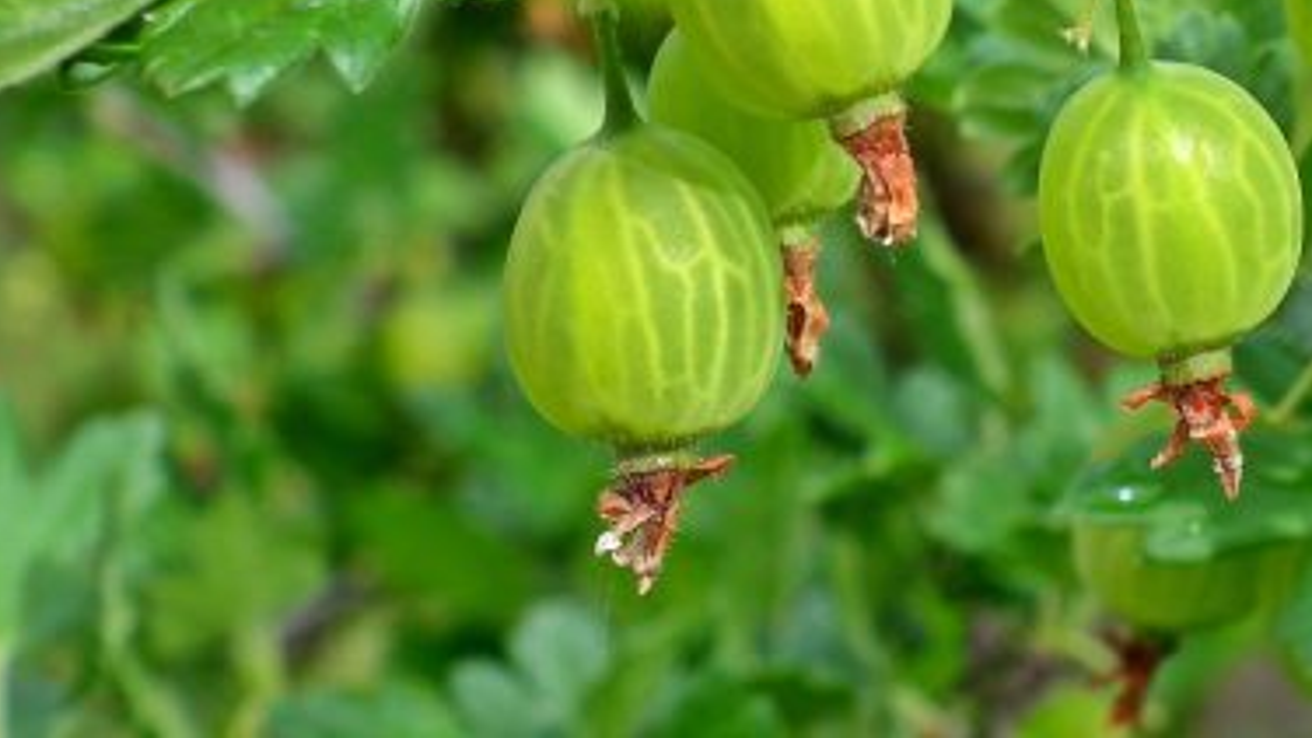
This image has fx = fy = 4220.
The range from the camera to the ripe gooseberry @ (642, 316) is 258 millimeters.
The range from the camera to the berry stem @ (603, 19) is 269 millimeters.
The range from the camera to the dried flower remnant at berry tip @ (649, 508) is 264 millimeters.
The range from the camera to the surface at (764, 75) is 254 millimeters.
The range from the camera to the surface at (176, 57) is 254 millimeters.
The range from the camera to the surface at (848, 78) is 253 millimeters.
